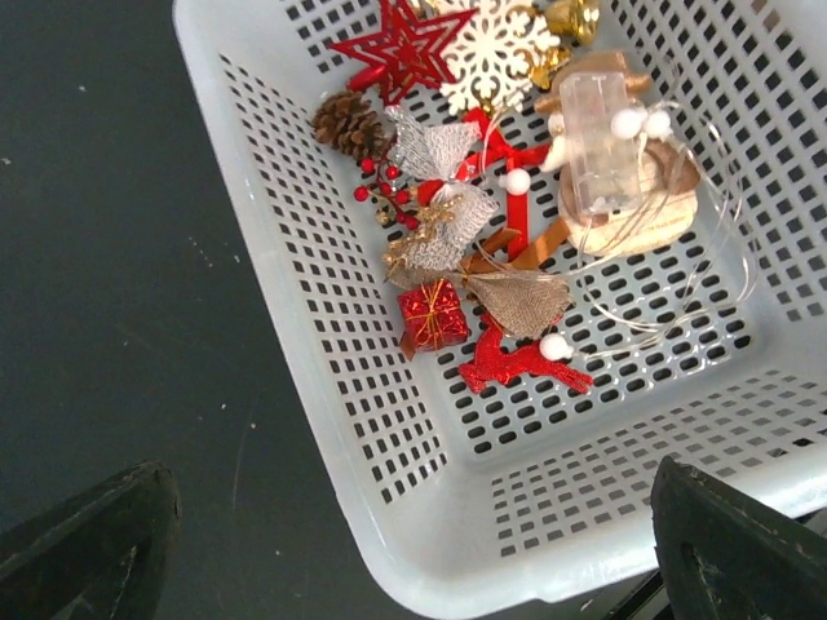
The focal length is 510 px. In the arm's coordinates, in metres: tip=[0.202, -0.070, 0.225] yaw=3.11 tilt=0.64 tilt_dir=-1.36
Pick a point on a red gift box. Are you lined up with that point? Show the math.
Red gift box: at (432, 313)
Spot straight below the gripper: (483, 430)
Offset right in the picture ~ -0.024 m
Offset up in the picture ~ 0.063 m
Picture right, in the arm's axes = (cos(yaw), sin(yaw)) = (cos(3.11), sin(3.11)) = (-1.000, 0.032)
Picture up, in the arm's axes = (-sin(yaw), cos(yaw)) = (-0.032, -1.000)
Move = offset right * picture right + offset up * picture up = -0.024 * (-1.000, 0.032) + 0.063 * (-0.032, -1.000) = (0.022, -0.064) m
Goal = tip + move = (0.202, -0.070) + (0.022, -0.064) = (0.224, -0.134) m
Length of the move = sqrt(0.022**2 + (-0.064)**2) = 0.068 m
Lined up (within 0.02 m)? 0.068 >= 0.02, so no
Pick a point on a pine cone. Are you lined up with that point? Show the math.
Pine cone: at (345, 123)
Spot straight below the gripper: (483, 430)
Offset right in the picture ~ -0.079 m
Offset up in the picture ~ 0.185 m
Picture right, in the arm's axes = (cos(yaw), sin(yaw)) = (cos(3.11), sin(3.11)) = (-1.000, 0.032)
Picture up, in the arm's axes = (-sin(yaw), cos(yaw)) = (-0.032, -1.000)
Move = offset right * picture right + offset up * picture up = -0.079 * (-1.000, 0.032) + 0.185 * (-0.032, -1.000) = (0.073, -0.188) m
Goal = tip + move = (0.202, -0.070) + (0.073, -0.188) = (0.275, -0.258) m
Length of the move = sqrt(0.073**2 + (-0.188)**2) = 0.202 m
Lined up (within 0.02 m)? 0.202 >= 0.02, so no
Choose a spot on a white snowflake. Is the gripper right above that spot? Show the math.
White snowflake: at (489, 52)
Spot straight below the gripper: (483, 430)
Offset right in the picture ~ 0.009 m
Offset up in the picture ~ 0.228 m
Picture right, in the arm's axes = (cos(yaw), sin(yaw)) = (cos(3.11), sin(3.11)) = (-1.000, 0.032)
Picture up, in the arm's axes = (-sin(yaw), cos(yaw)) = (-0.032, -1.000)
Move = offset right * picture right + offset up * picture up = 0.009 * (-1.000, 0.032) + 0.228 * (-0.032, -1.000) = (-0.016, -0.228) m
Goal = tip + move = (0.202, -0.070) + (-0.016, -0.228) = (0.186, -0.298) m
Length of the move = sqrt((-0.016)**2 + (-0.228)**2) = 0.229 m
Lined up (within 0.02 m)? 0.229 >= 0.02, so no
